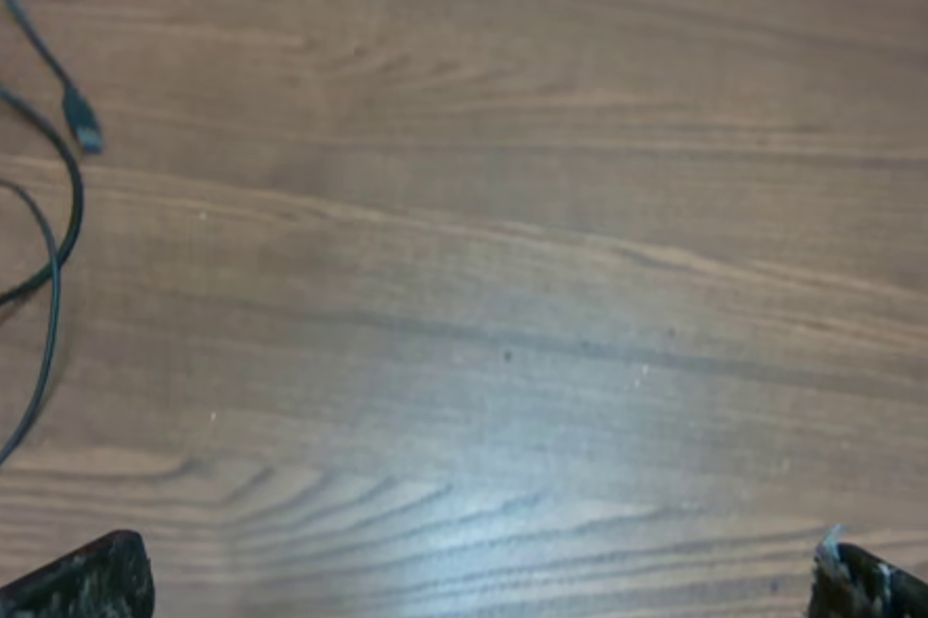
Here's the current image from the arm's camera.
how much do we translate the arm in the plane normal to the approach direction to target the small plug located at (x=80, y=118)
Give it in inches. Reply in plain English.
Just 9.5 inches left and 0.4 inches up.
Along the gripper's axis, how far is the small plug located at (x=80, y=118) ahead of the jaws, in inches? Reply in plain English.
About 13.4 inches.
